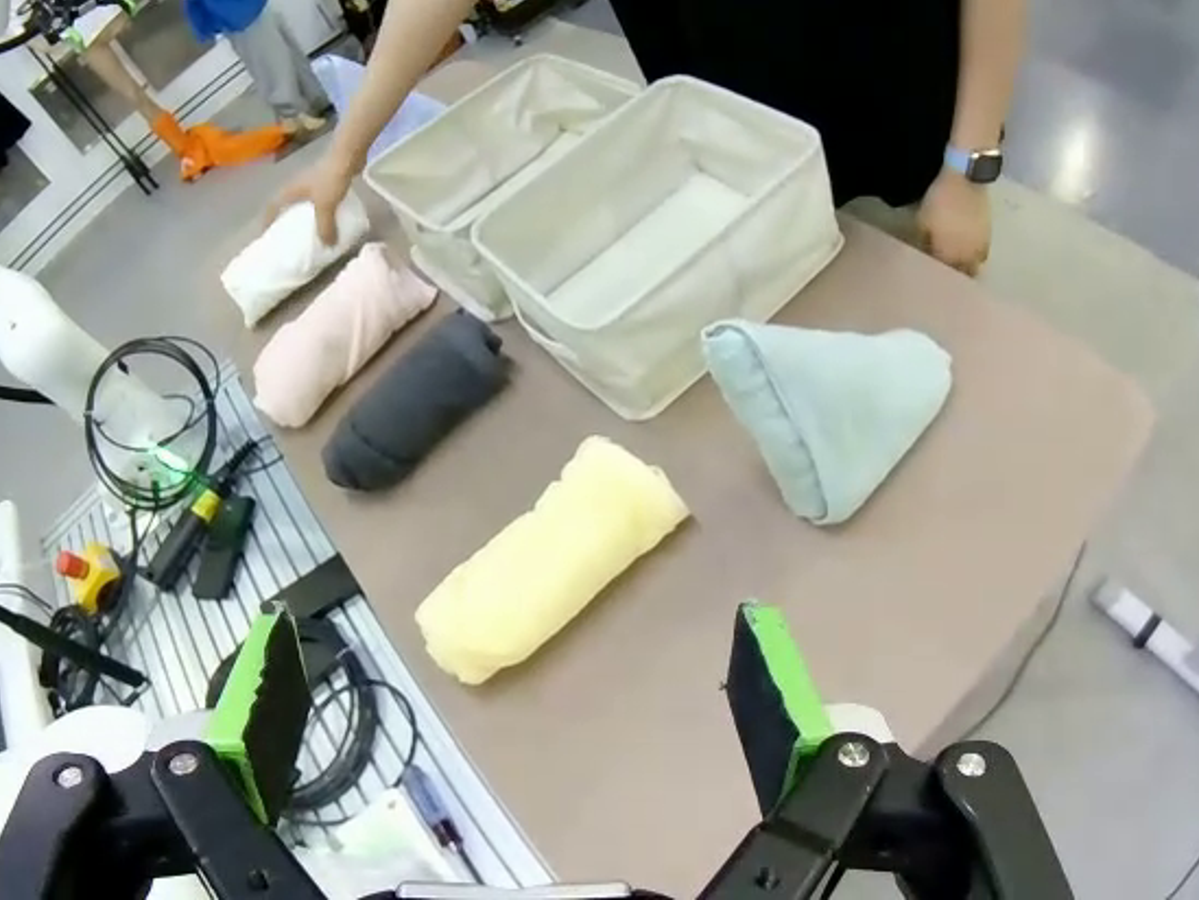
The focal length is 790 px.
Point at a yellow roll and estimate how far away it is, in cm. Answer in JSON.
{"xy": [516, 593], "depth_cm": 57.5}
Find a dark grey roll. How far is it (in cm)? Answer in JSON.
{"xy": [453, 370], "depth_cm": 75.1}
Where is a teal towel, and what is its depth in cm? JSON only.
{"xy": [833, 407], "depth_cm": 50.2}
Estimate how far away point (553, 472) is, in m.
0.708
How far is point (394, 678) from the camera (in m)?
0.816
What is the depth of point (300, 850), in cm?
70.9
